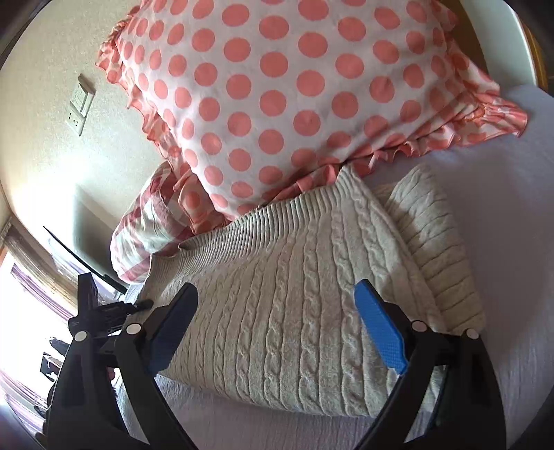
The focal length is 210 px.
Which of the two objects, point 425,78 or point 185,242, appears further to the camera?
point 185,242

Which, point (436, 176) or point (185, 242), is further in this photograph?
point (185, 242)

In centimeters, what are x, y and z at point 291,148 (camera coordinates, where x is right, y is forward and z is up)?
(1.6, 22.0, 8.3)

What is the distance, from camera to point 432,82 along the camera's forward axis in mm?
141

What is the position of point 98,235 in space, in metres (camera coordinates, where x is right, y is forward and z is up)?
(-0.802, 0.714, -0.046)

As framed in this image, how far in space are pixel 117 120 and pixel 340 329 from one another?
0.552 m

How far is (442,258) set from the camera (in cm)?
9.5

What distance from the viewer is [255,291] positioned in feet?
0.628

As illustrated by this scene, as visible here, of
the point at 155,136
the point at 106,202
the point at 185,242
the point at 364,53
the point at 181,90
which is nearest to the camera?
the point at 364,53

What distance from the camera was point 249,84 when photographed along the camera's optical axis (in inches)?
7.18

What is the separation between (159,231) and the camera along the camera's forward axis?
0.338 meters

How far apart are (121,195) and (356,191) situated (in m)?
0.652

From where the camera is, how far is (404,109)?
165 mm

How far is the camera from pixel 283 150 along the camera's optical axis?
222mm

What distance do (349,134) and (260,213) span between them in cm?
15.0

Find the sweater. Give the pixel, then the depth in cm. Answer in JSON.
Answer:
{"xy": [287, 298], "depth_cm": 16.3}

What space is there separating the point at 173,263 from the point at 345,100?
38.3 cm

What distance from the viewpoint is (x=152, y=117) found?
26.6 cm
